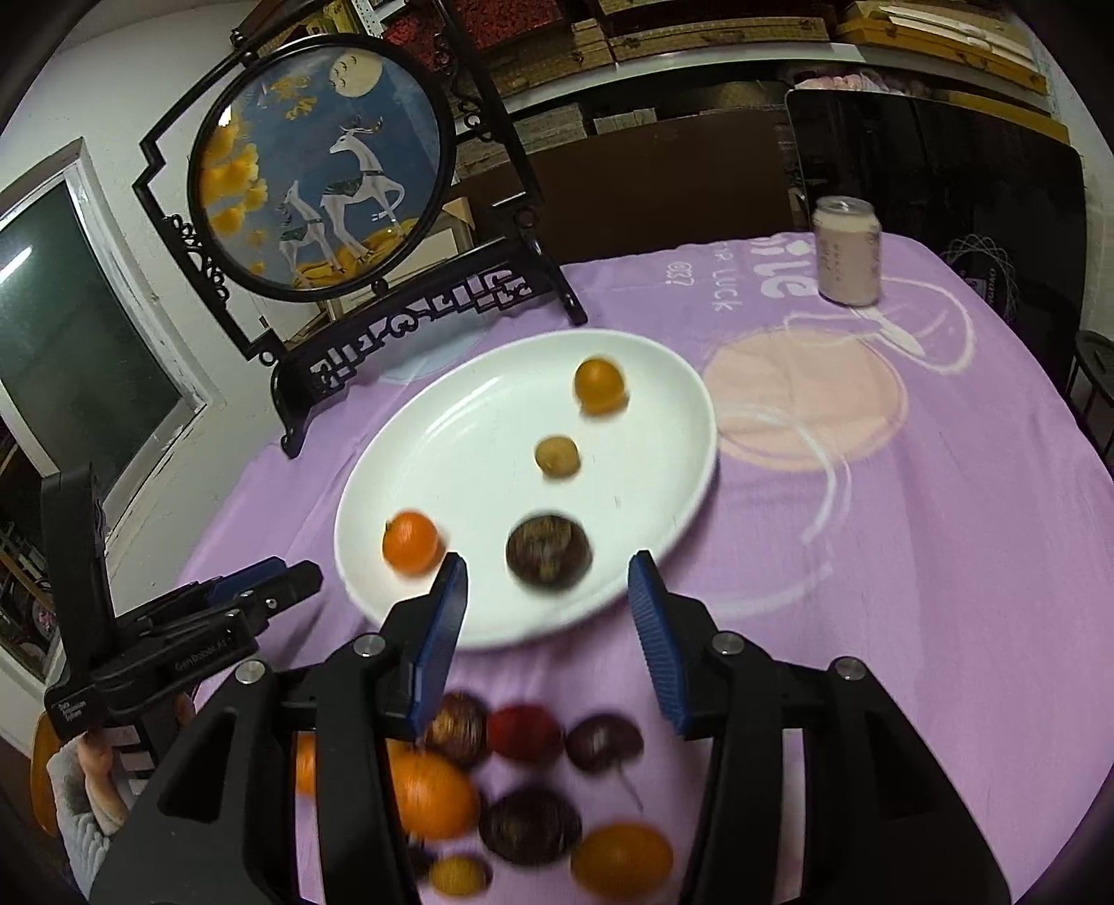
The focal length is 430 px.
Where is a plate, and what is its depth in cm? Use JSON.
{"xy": [633, 511], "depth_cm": 22.9}
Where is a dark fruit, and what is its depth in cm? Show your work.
Location: (548, 553)
Edges: (505, 552), (591, 552)
Span in pixels = 591 - 505 = 86 px
Real span ≈ 4.2 cm
Depth = focal length · real span / span in pixels = 430 · 4.2 / 86 = 21.0 cm
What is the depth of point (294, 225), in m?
0.349
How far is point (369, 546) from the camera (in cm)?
26.5
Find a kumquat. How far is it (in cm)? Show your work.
Location: (599, 384)
Edges: (592, 357), (605, 417)
Span in pixels = √((605 - 592)² + (417 - 357)²) = 61 px
Real span ≈ 4.2 cm
Depth = focal length · real span / span in pixels = 430 · 4.2 / 61 = 29.6 cm
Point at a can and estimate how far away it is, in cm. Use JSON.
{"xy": [849, 250], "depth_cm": 26.2}
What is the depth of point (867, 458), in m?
0.197
